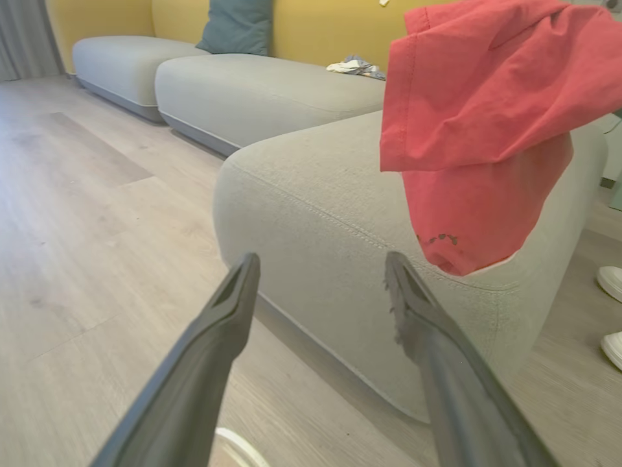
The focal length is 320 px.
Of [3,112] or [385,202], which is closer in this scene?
[385,202]

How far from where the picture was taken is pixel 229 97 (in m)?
1.172

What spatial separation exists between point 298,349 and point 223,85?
0.996m

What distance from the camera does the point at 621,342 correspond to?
2.011ft

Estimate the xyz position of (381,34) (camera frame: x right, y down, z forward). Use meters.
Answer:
(0.298, -0.847, 1.296)

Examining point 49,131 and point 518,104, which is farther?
point 49,131

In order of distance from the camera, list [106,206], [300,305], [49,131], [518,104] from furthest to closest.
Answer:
[49,131]
[106,206]
[300,305]
[518,104]

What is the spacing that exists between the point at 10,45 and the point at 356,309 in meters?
3.516

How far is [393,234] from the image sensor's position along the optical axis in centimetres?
38.4

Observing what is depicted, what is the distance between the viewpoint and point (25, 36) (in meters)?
2.474

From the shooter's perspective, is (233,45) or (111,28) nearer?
(233,45)

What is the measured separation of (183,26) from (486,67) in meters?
2.539

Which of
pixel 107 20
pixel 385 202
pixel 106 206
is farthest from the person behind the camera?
pixel 107 20

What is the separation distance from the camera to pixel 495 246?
8.88 inches

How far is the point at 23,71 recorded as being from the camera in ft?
8.380

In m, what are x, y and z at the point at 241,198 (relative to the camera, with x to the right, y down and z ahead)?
(-0.116, -0.059, 0.538)

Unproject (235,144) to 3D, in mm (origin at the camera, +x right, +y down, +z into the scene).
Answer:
(-293, -345, 1246)

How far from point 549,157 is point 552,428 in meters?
0.580

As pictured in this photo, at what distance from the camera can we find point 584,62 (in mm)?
150

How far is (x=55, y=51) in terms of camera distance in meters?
2.634

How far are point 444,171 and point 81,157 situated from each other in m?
1.572

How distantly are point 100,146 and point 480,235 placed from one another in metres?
1.678

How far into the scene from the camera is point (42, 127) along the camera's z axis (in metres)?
1.638
